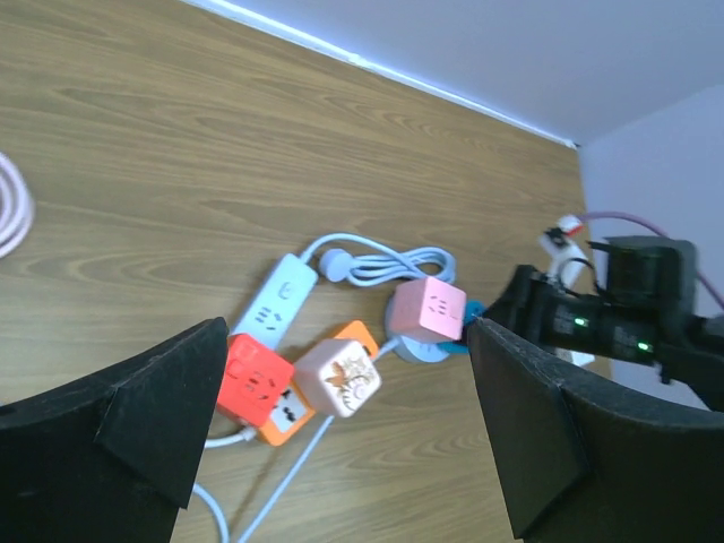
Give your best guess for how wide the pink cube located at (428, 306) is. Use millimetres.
82 millimetres
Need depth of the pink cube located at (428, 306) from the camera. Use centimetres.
48 centimetres
